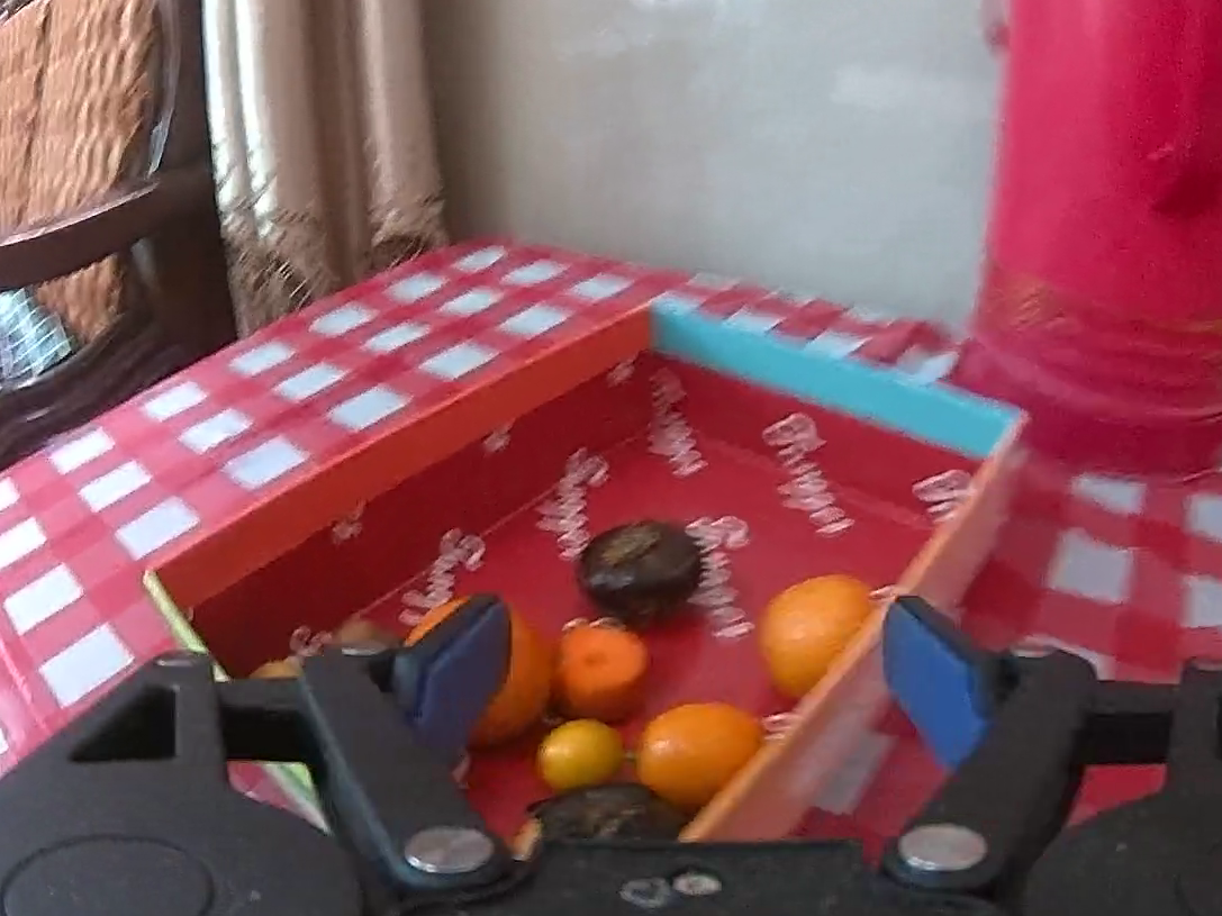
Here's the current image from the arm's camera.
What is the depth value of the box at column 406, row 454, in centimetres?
Roughly 27.8 centimetres.

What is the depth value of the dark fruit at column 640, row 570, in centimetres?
Roughly 26.3 centimetres.

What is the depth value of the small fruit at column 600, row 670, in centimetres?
Roughly 23.5 centimetres.

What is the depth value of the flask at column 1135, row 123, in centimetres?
Roughly 28.3 centimetres.

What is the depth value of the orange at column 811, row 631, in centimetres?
Roughly 23.1 centimetres.

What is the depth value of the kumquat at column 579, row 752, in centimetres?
Roughly 20.9 centimetres.

